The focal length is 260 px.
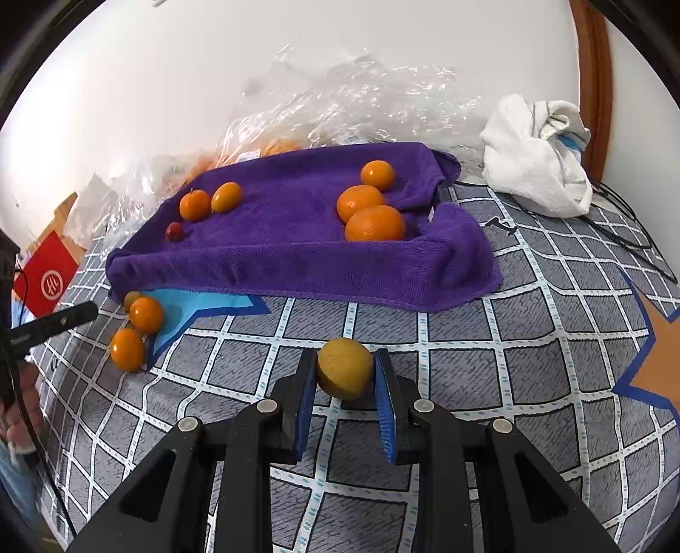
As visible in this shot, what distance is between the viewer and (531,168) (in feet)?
0.571

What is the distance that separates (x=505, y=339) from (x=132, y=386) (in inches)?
9.87

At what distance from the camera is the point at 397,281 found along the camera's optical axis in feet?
0.484

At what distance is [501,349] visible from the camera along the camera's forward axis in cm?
12.1

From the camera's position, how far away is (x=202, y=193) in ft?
0.901

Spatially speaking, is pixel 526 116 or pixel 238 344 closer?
pixel 238 344

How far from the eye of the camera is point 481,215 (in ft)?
0.672

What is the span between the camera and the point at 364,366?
108 millimetres

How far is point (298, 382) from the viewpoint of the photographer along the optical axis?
9.1 cm

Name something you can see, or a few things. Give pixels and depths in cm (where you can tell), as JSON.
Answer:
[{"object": "white cloth", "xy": [536, 157], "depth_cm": 16.8}, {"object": "yellow-green round fruit", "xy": [344, 368], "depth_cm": 10.5}, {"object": "grid-patterned bed cover", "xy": [489, 374], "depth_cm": 11.4}, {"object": "purple towel", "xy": [293, 250], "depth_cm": 15.4}, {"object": "small red fruit", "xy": [175, 231], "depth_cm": 25.1}, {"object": "red box", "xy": [46, 280]}]

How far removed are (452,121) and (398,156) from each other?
14.2 centimetres

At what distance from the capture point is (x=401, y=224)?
16.7cm

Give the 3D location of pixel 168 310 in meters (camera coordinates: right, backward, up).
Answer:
(-0.152, -0.188, -0.019)

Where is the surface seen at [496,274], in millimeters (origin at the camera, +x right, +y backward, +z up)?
(100, -153, 10)

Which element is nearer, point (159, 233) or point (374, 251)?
point (374, 251)

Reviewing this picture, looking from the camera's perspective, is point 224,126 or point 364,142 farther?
point 224,126

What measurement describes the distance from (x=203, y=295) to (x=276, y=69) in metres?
0.408

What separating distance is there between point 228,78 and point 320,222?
1.341 feet
